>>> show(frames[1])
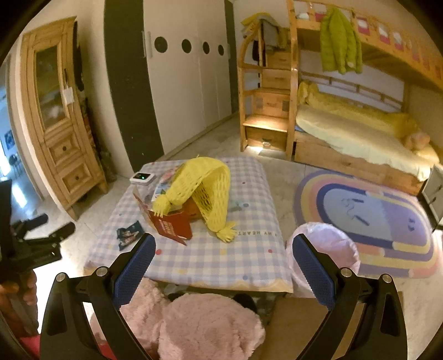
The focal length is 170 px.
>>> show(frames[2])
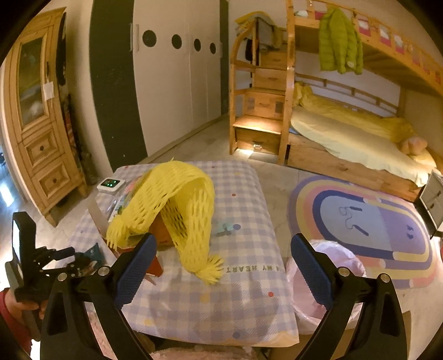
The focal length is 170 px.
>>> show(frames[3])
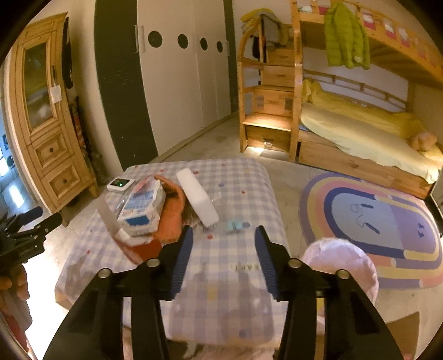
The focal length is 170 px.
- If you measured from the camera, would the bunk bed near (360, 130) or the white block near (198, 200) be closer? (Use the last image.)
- Closer: the white block
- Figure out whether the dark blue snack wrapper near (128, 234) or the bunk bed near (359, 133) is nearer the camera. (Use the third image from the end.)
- The dark blue snack wrapper, I think.
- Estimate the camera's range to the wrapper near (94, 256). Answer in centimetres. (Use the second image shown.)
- Somewhere near 22.9 cm.
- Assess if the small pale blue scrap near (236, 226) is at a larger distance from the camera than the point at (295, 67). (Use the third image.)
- No.
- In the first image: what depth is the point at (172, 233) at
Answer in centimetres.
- 34.2 cm or so.
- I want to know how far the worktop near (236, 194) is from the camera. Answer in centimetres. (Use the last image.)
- It's 38.7 cm away.
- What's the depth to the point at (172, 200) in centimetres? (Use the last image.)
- The depth is 31.6 cm.
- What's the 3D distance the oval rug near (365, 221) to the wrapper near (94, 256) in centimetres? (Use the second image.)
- About 129.7 cm.
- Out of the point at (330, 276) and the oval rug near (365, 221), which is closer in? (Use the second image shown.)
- Looks like the point at (330, 276).
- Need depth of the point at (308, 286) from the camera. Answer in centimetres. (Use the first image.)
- 37.3 cm or so.
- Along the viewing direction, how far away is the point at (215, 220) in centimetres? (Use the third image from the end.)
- Estimated at 31.9 cm.
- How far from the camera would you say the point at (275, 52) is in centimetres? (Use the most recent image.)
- I'd say 156.5 cm.
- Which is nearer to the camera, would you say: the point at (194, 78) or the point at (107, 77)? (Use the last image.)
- the point at (107, 77)
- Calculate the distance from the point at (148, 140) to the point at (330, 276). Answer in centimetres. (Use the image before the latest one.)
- Somewhere around 152.9 cm.
